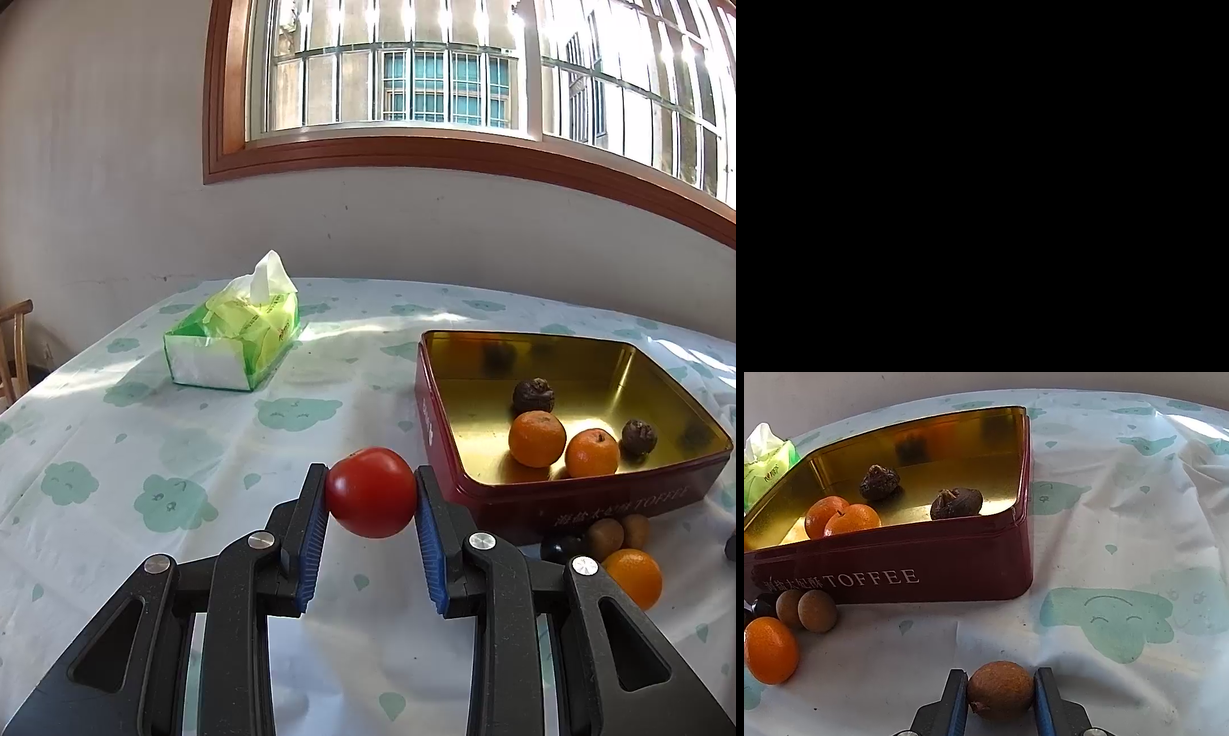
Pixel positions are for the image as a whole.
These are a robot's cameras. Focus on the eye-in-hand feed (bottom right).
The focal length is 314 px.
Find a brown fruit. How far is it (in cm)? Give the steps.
Location: (1000, 690)
Opposite edges: (1000, 660), (1000, 720)
Size in pixels = 720 − 660 = 60 px
Actual size ≈ 2.2 cm
Depth = focal length × actual size ÷ size in pixels = 314 × 2.2 ÷ 60 = 11.5 cm
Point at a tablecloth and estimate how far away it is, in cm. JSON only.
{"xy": [1182, 568], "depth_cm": 15.4}
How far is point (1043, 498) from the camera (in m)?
0.217
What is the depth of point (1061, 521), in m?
0.196
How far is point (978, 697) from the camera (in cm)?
11.0
